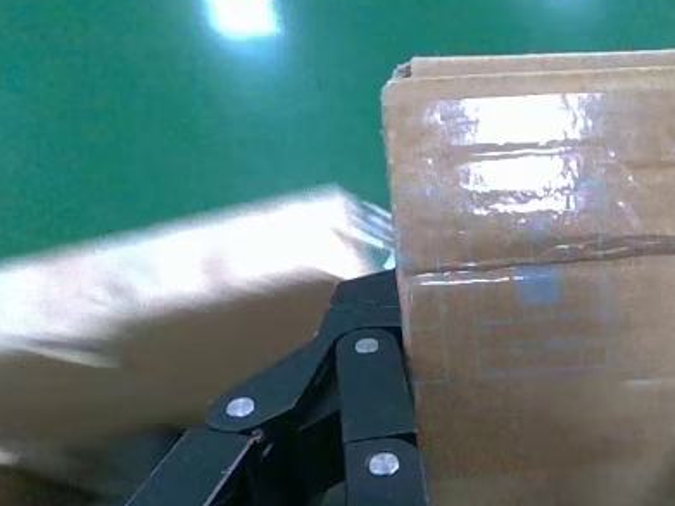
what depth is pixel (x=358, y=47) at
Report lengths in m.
0.672 meters
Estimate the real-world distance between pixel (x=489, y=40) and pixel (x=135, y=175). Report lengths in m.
0.324 meters
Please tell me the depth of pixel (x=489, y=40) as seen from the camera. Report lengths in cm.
65.9 centimeters
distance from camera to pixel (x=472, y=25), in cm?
66.5 centimeters
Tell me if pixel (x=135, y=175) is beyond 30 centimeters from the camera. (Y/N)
Y
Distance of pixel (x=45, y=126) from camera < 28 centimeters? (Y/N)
N
